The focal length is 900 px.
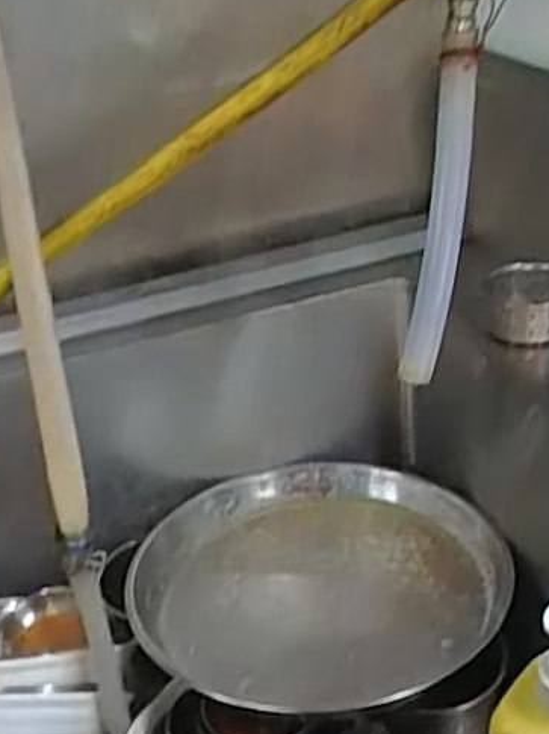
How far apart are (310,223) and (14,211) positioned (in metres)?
0.459

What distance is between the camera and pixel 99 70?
84.4 cm

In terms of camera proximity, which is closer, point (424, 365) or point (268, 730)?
point (424, 365)

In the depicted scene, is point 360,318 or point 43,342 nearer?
point 43,342

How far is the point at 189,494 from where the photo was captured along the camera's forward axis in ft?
2.860

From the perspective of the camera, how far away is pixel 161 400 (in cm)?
84.5

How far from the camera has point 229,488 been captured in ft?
2.845

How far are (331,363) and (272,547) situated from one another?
17.7 centimetres

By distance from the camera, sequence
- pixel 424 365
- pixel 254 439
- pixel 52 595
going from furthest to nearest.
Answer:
pixel 254 439, pixel 52 595, pixel 424 365

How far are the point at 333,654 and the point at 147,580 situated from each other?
16.9 centimetres

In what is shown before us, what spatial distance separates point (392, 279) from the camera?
0.835 meters

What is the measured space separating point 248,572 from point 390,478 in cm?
16.7

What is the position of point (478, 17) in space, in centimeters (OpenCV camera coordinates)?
(11.1, -18.9, 50.7)

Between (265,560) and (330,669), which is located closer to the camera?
(330,669)

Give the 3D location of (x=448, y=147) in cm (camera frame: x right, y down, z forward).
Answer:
(9.9, -12.4, 52.4)

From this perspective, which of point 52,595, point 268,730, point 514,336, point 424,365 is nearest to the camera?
point 424,365

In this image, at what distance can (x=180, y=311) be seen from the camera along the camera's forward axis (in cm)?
83.3

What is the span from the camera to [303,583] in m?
0.785

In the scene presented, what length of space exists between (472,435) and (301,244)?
0.251m

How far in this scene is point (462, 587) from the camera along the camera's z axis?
0.754 meters

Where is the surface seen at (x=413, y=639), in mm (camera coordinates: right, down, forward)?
(114, 224, 724)

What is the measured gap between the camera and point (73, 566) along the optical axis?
611 mm

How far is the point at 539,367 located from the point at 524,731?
0.314 metres
